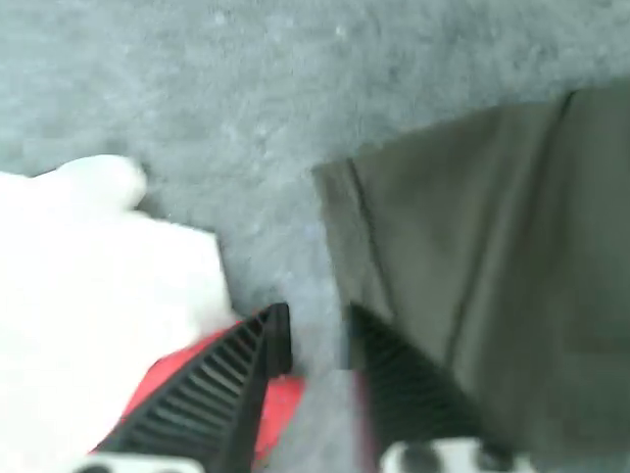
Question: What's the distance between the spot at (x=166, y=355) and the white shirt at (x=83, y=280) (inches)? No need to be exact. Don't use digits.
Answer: two inches

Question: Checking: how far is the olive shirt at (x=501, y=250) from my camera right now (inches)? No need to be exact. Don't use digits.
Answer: eight inches

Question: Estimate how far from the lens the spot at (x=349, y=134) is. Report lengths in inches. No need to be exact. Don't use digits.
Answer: nine inches

